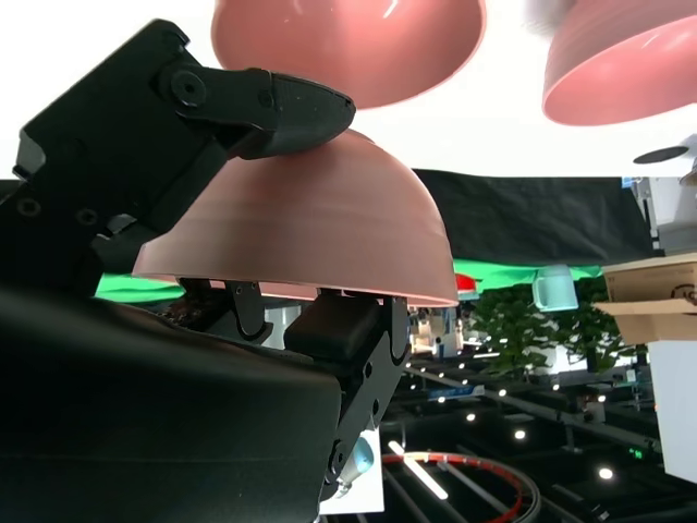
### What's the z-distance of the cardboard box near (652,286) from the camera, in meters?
Approximately 1.696 m.

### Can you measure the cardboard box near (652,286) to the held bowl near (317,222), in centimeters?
Approximately 199.6 cm.

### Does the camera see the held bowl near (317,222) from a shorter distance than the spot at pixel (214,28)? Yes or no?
Yes.

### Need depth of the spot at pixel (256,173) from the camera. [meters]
Approximately 0.116 m.

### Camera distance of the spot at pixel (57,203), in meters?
Approximately 0.064 m.

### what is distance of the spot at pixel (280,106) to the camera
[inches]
Approximately 3.7 in.

